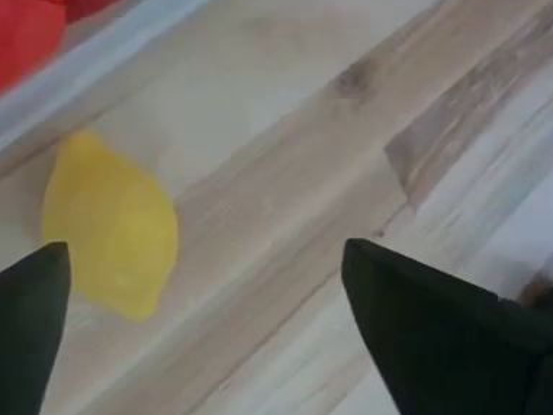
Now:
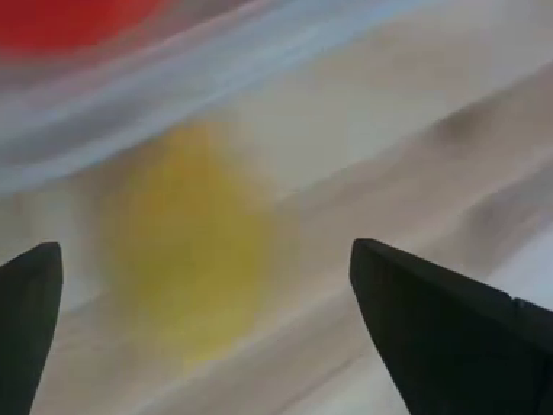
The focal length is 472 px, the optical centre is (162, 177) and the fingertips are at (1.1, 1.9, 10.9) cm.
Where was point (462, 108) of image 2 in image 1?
[358, 60]
